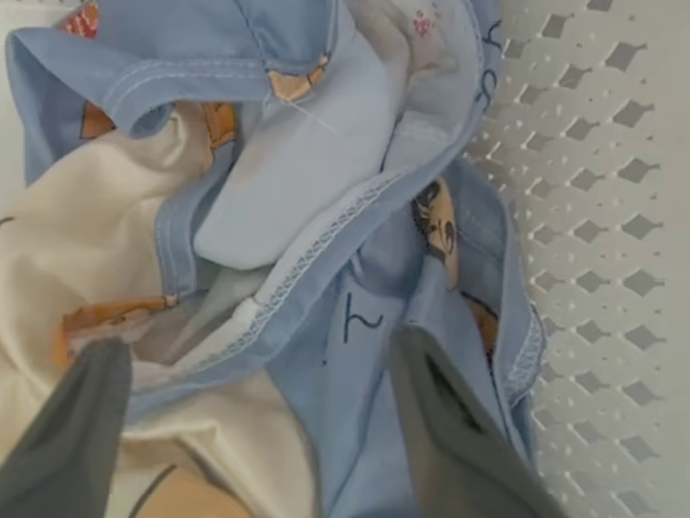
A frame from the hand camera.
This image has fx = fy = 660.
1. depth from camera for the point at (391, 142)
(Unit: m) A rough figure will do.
approximately 0.14 m
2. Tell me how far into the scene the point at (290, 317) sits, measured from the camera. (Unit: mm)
approximately 124 mm
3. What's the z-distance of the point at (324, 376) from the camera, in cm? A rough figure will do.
approximately 13 cm
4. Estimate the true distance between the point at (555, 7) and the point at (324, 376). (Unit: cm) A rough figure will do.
approximately 9 cm
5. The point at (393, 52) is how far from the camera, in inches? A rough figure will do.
approximately 5 in
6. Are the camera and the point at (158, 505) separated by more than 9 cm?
yes
